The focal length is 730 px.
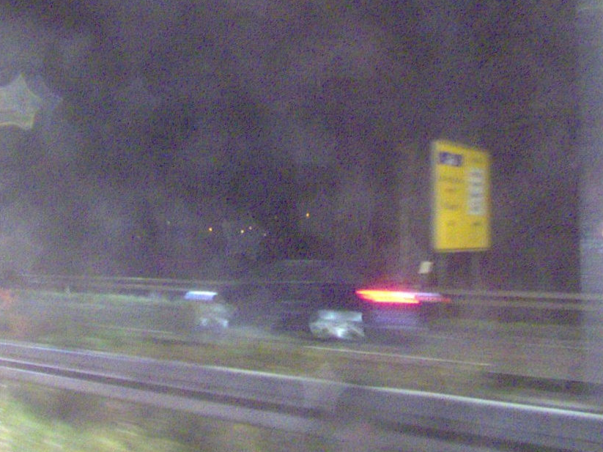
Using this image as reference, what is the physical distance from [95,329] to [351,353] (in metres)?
6.21

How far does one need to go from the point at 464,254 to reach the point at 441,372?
5.47 m

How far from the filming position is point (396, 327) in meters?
11.5

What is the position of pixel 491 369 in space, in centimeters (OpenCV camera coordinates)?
(234, 174, 930)

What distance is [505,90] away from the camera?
26005 millimetres

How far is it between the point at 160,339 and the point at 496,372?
17.2 feet

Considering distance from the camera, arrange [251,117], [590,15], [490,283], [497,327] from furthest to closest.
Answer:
[251,117], [490,283], [497,327], [590,15]

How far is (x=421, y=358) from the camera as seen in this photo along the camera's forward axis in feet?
34.4

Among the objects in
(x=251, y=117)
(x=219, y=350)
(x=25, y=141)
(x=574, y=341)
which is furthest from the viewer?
(x=25, y=141)

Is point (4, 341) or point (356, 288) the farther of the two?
point (356, 288)

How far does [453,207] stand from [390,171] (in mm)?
8126

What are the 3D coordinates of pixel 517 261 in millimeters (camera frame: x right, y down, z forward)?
(5140, 842, 18117)

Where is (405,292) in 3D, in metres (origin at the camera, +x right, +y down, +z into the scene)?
(1.58, 1.01, 11.44)

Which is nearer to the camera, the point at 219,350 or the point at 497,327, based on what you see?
the point at 219,350

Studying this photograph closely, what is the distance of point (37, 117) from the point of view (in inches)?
2299

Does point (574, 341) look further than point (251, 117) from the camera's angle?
No

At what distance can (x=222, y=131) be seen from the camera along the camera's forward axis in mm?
39438

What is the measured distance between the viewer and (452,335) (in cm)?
1128

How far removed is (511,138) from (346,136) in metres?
6.51

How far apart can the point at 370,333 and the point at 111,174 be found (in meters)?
48.1

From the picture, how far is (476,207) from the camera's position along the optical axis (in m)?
16.7

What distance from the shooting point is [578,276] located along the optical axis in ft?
55.0

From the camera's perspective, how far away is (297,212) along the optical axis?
30.5 metres
